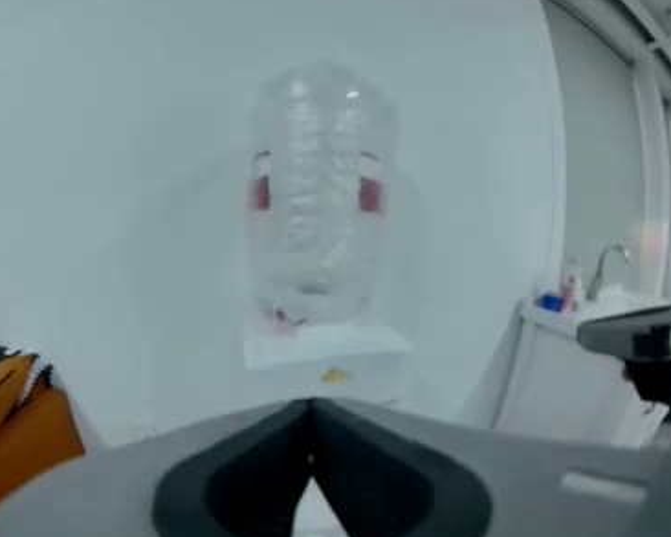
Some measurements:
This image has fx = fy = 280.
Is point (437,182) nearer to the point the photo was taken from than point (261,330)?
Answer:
no
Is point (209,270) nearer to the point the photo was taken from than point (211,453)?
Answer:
no
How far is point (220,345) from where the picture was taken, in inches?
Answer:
28.5
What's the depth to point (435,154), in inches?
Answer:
31.9
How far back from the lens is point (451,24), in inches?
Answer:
29.9
